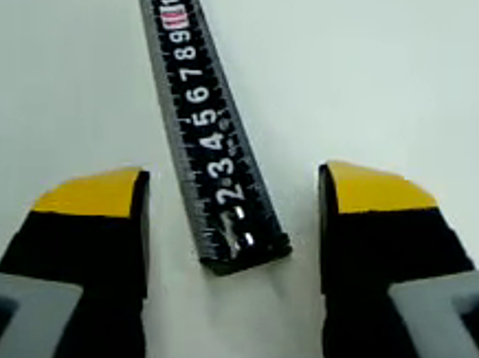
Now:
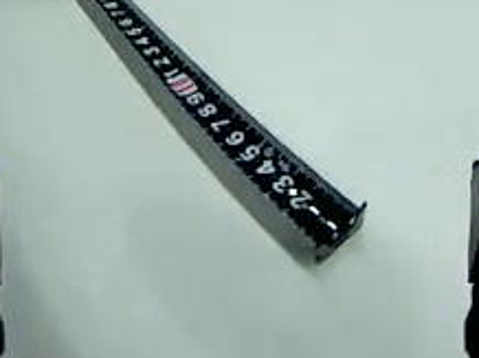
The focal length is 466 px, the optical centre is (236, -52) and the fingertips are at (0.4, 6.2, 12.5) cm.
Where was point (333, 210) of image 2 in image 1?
[258, 224]
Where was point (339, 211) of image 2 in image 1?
[259, 227]
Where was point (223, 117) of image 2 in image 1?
[197, 66]
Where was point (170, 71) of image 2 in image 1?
out of view
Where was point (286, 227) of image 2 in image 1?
[198, 220]
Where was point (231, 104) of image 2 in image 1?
[211, 54]
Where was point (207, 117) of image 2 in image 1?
[180, 61]
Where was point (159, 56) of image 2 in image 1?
out of view
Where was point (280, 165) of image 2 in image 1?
[228, 145]
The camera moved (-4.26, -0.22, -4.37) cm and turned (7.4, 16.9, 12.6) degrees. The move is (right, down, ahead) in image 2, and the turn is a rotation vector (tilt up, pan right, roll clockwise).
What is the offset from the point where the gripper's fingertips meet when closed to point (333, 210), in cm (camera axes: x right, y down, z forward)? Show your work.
Same point in image 1: (258, 224)
Lens distortion: large, but it has little effect on this depth
Corrected for the turn = (258, 224) rotated by (-7.4, -16.9, -12.6) degrees = (189, 319)
Disparity in x = 189 - 333 = -144 px
Pixels from centre = 189 - 236 = -47 px
Depth = (focal length · move right - pixels from centre · move ahead) / disparity = (466 · (-4.26) - (-47) · (-4.37)) / (-144) = (-1985.16 - 205.39) / (-144) = -2190.55 / (-144) = 15.2 cm
Right of the camera ≈ 3.7 cm
Down from the camera ≈ 9.8 cm
Offset = (right, down, depth) - fingertips = (3.7, 9.8, 15.2) - (0.4, 6.2, 12.5) = (3.3, 3.6, 2.7) cm
If I closed now, would that point be between the fingertips? no
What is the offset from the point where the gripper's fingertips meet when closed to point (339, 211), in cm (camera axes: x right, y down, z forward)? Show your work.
Same point in image 1: (259, 227)
Lens distortion: large, but it has little effect on this depth
Corrected for the turn = (259, 227) rotated by (-7.4, -16.9, -12.6) degrees = (191, 322)
Disparity in x = 191 - 339 = -148 px
Pixels from centre = 191 - 236 = -45 px
Depth = (focal length · move right - pixels from centre · move ahead) / disparity = (466 · (-4.26) - (-45) · (-4.37)) / (-148) = (-1985.16 - 196.65) / (-148) = -2181.81 / (-148) = 14.7 cm
Right of the camera ≈ 3.8 cm
Down from the camera ≈ 9.6 cm
Offset = (right, down, depth) - fingertips = (3.8, 9.6, 14.7) - (0.4, 6.2, 12.5) = (3.4, 3.4, 2.2) cm
If I closed now, would that point be between the fingertips? no
